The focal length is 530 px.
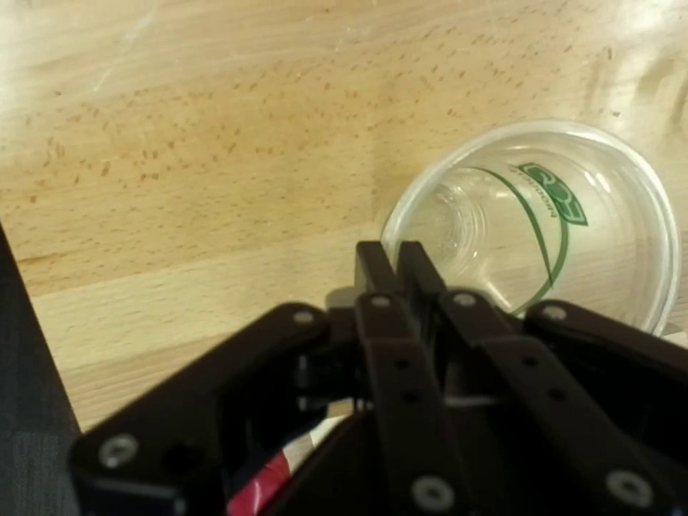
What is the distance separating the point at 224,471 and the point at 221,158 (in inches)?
7.66

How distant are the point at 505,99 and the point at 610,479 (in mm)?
220

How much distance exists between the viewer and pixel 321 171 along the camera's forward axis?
261 millimetres

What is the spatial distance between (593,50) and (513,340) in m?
0.21

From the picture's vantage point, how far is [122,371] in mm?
275

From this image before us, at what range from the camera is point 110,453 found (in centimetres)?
7.8

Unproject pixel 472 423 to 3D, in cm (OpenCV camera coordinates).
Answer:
(2.2, 2.8, 9.2)

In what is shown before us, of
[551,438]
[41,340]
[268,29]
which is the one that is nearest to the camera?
[551,438]

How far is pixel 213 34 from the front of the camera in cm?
24.3

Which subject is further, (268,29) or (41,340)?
(41,340)

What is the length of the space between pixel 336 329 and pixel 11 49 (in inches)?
8.73

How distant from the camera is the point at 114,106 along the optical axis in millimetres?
248

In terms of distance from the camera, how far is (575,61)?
0.850ft

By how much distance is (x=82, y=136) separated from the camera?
0.25m

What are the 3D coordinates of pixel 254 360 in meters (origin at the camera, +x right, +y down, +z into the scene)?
(-0.017, 0.020, 0.102)

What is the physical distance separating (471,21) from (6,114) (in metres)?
0.23

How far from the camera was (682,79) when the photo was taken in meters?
0.27

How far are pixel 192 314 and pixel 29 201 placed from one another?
0.10 meters

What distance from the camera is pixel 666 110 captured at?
27.1 centimetres

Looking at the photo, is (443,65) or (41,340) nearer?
(443,65)

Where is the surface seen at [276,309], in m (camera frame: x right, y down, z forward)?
(-0.015, 0.012, 0.120)

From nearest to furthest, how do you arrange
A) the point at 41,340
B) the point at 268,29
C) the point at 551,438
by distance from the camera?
the point at 551,438, the point at 268,29, the point at 41,340
